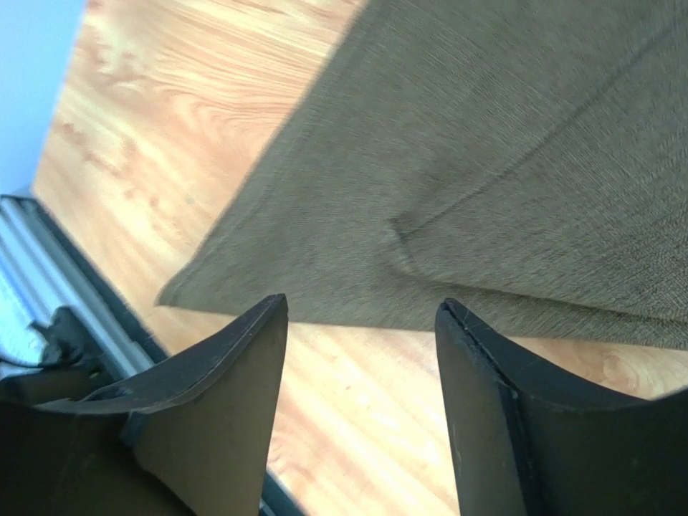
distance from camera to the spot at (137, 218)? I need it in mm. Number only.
385
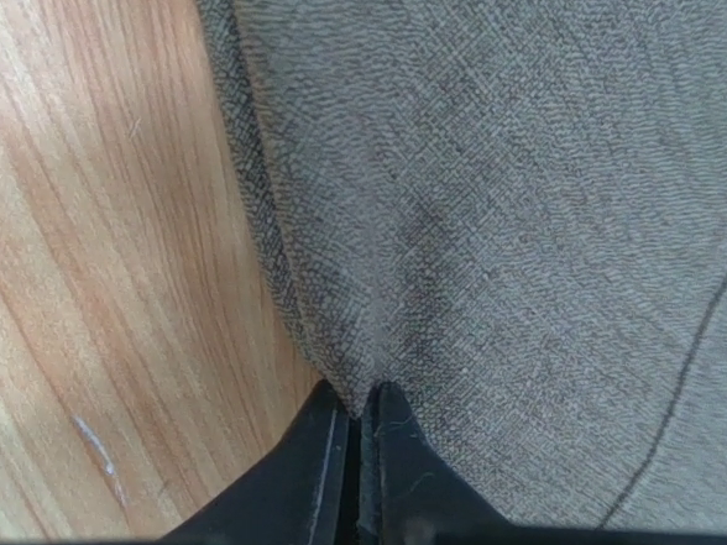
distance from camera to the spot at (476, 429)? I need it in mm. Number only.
165
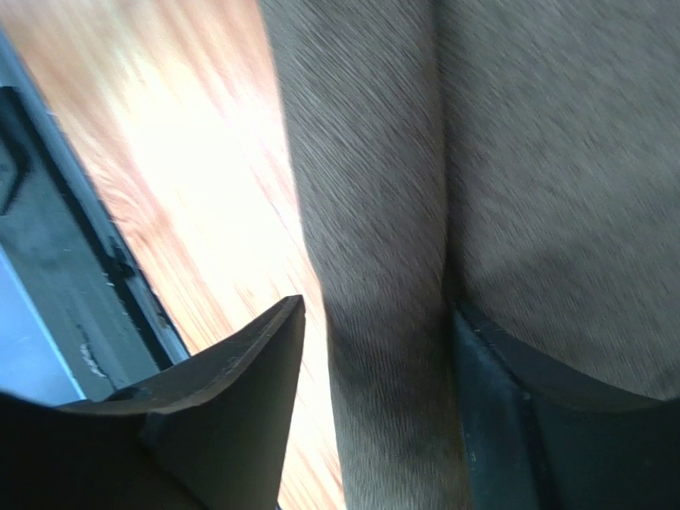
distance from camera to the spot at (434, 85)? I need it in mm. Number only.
123
